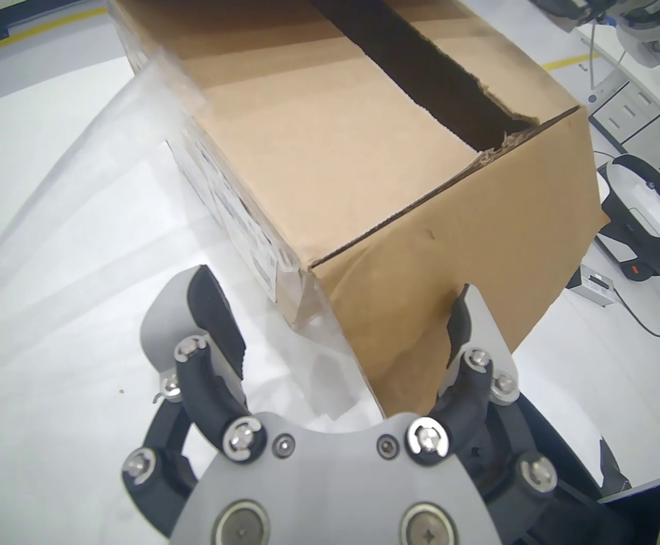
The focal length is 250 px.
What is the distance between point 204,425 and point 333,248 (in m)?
0.068

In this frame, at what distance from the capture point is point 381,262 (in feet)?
0.337

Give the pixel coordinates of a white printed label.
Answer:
(232, 216)

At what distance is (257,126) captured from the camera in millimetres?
108

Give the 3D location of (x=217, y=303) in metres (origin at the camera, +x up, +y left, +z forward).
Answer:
(-0.013, 0.051, 0.104)

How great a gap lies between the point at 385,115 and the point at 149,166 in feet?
0.930

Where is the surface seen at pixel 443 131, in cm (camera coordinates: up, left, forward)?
(7.4, -5.6, 12.8)

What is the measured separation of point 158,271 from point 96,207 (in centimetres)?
10.3

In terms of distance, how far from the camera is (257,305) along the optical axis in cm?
24.0

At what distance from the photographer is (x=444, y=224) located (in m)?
0.118

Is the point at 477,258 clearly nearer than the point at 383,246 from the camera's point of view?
No

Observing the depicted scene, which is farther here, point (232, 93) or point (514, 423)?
point (232, 93)

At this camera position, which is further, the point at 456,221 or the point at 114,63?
the point at 114,63

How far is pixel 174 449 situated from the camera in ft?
0.224

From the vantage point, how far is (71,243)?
223mm

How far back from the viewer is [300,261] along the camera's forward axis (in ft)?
0.296

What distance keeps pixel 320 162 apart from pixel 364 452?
0.104 metres

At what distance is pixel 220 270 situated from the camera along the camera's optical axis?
245 mm
